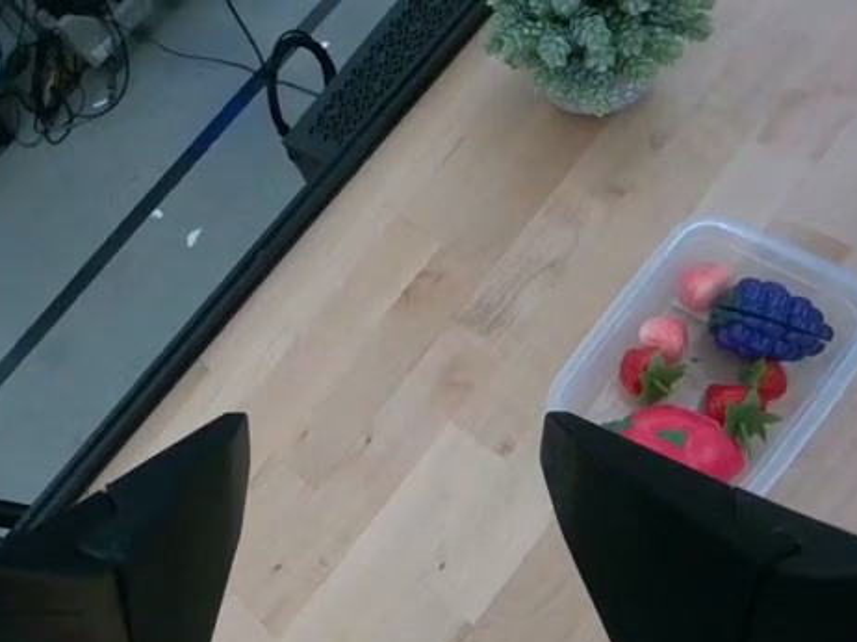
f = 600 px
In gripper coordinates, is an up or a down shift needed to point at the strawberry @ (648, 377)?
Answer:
It's down.
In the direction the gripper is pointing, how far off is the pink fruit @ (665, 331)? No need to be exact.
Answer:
265 millimetres in the pointing direction.
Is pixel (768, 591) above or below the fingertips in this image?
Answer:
In the image, pixel (768, 591) is below the fingertips.
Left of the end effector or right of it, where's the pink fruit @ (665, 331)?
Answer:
Right, judging by the image.
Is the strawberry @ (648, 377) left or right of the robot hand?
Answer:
Right, no doubt.
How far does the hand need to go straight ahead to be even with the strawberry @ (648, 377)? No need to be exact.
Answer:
About 242 millimetres, forward only.
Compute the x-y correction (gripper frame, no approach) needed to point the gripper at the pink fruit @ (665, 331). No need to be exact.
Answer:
Go 192 millimetres to the right and 70 millimetres down.
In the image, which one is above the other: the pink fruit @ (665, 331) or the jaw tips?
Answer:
In the image, the pink fruit @ (665, 331) is above the jaw tips.
